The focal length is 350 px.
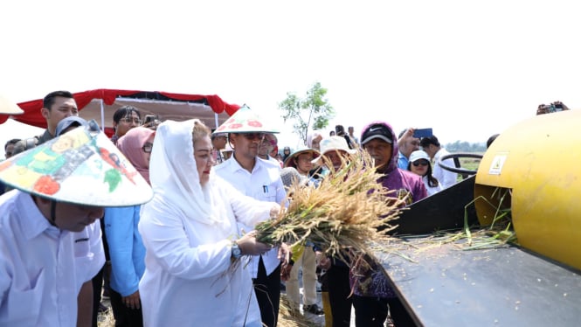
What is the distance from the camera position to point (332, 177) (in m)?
2.12

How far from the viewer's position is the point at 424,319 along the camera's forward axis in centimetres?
118

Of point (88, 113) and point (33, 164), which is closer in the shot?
point (33, 164)

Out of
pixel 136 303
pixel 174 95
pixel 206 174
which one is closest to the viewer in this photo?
pixel 206 174

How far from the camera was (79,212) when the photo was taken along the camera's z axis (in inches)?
55.6

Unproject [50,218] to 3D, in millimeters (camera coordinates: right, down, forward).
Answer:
(-996, 226, 1443)

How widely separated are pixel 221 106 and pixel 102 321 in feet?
20.6

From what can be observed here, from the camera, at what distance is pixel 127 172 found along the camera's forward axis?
1319mm

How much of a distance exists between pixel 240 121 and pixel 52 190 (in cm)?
217

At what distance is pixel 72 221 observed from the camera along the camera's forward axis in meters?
1.43

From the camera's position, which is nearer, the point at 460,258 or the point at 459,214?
the point at 460,258

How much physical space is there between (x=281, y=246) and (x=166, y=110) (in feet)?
28.4

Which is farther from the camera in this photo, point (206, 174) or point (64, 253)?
point (206, 174)

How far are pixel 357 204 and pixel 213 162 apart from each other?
98cm

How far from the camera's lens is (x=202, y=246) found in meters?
1.85

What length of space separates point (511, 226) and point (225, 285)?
1.75m

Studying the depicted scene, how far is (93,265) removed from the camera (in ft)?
6.09

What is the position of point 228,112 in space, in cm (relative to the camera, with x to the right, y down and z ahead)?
(-169, -139, 950)

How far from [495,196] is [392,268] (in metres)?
1.09

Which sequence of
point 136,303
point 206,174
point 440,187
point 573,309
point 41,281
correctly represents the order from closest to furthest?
point 573,309 < point 41,281 < point 206,174 < point 136,303 < point 440,187

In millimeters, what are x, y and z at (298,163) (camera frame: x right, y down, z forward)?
(109, 6, 4820)

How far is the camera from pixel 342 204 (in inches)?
70.2

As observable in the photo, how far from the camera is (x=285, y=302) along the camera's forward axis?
14.7 feet
